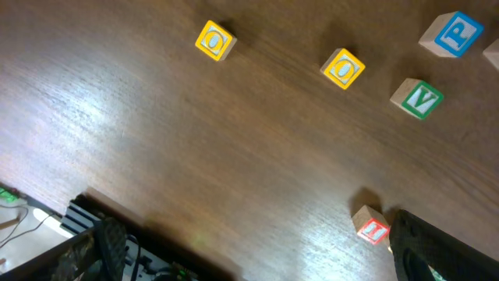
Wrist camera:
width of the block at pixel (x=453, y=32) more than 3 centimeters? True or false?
True
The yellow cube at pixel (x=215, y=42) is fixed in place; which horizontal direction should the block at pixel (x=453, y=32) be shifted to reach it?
Left
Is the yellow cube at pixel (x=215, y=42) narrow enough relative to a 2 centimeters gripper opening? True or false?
False
